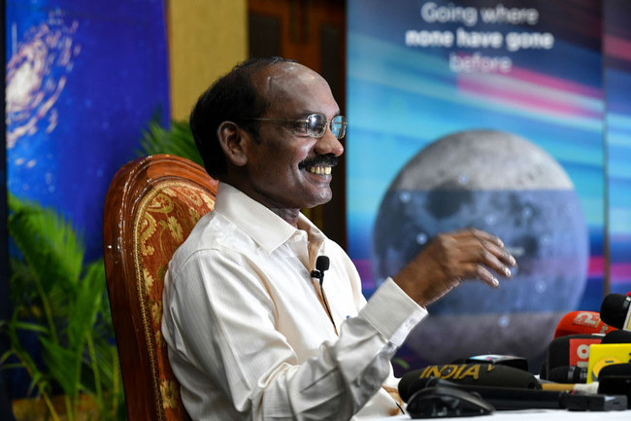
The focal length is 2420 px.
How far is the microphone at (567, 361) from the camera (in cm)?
336.3
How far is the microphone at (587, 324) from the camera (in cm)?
353.6
